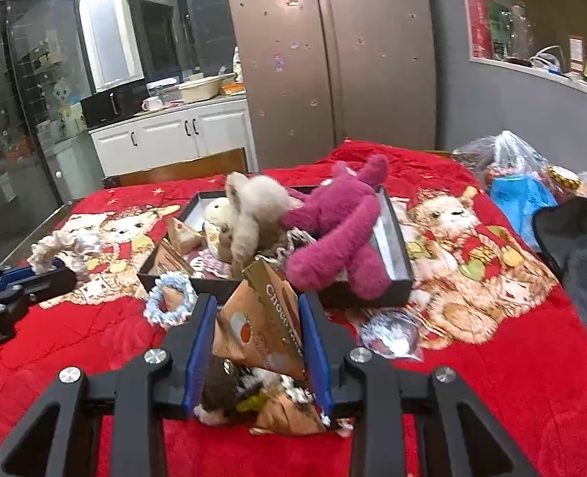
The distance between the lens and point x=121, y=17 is 1493 mm.
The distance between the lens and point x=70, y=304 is 322 mm.
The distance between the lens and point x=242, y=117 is 1667 mm.
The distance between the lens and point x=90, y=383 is 62 mm.
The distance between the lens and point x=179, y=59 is 1860 mm.
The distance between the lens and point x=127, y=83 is 1602 mm.
